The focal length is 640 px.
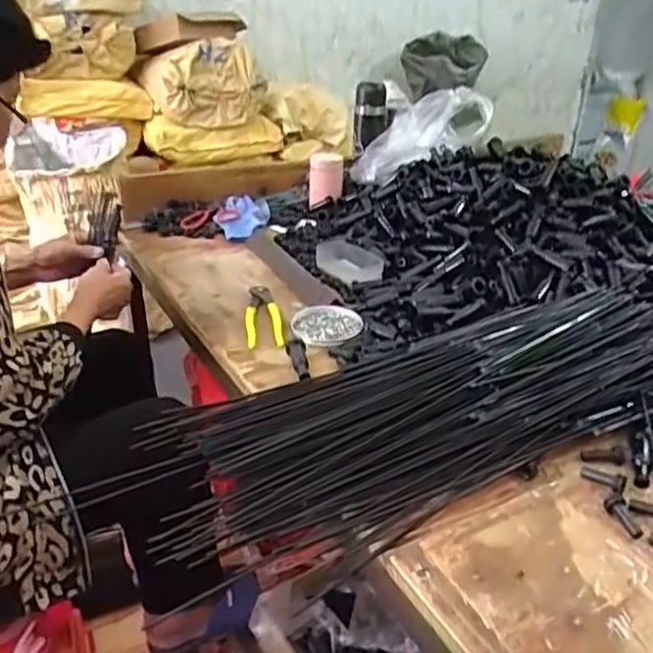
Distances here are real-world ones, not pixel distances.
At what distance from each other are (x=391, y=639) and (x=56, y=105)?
75.05 inches

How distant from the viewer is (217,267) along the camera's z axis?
3.272 ft

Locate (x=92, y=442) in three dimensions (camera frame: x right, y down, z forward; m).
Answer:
(-0.341, 0.169, 0.935)

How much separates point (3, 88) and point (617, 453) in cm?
78.1

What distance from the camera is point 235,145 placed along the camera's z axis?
84.91 inches

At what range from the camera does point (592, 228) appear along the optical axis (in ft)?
2.955

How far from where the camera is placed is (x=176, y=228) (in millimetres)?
1140

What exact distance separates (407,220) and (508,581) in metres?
0.624

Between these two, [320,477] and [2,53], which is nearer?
[320,477]

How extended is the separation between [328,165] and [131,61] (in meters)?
1.382

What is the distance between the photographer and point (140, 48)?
214.0cm

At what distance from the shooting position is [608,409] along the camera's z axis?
2.012 ft

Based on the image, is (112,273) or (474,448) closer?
(474,448)

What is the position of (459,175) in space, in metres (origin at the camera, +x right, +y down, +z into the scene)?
(0.214, -0.244, 1.031)

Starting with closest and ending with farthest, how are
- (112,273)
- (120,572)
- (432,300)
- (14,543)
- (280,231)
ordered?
(14,543)
(432,300)
(112,273)
(280,231)
(120,572)

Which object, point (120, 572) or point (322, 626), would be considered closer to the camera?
point (322, 626)

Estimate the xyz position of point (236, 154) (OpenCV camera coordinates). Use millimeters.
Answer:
(-304, -583, 2173)

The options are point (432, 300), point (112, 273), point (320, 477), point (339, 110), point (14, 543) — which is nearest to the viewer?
point (320, 477)

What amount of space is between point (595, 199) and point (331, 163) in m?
0.486

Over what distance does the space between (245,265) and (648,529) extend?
0.682 metres

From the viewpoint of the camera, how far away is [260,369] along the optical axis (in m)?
0.744

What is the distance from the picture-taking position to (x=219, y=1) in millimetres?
2644

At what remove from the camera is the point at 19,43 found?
0.771m
